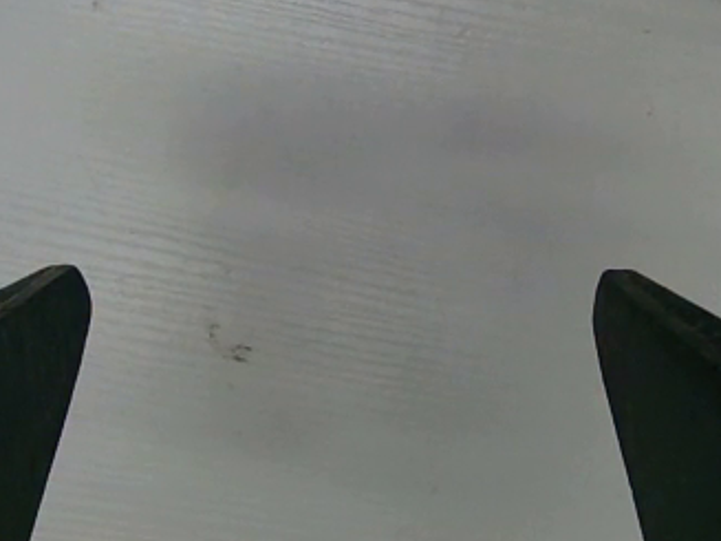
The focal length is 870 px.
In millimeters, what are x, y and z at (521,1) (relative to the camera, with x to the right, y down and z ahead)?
(51, -85, 265)

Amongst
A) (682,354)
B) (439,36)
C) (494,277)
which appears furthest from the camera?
(494,277)

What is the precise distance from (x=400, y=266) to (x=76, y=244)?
0.104 metres

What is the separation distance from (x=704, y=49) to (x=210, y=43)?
159 mm

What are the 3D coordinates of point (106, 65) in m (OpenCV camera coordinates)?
(-0.078, -0.063, 0.262)

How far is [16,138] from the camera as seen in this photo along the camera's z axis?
266 millimetres

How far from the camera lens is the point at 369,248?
0.927 ft

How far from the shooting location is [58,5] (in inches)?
10.10

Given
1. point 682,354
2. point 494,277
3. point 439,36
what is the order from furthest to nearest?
point 494,277 → point 439,36 → point 682,354

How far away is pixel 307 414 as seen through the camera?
0.296 metres

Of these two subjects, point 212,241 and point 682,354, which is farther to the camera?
point 212,241

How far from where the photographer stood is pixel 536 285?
0.950 ft

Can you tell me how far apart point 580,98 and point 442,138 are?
47mm

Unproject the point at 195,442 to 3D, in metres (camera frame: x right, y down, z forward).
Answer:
(-0.055, 0.057, 0.296)

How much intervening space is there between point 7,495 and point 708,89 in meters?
0.242

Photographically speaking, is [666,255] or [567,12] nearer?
[567,12]

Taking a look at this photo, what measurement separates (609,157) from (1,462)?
8.51 inches

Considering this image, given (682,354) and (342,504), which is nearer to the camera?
(682,354)

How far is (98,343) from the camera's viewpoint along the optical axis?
0.934 feet

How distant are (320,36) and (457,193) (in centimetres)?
6.7

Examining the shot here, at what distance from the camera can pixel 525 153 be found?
27.8 cm

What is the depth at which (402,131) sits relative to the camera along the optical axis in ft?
0.897

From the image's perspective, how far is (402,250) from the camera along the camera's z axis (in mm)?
283
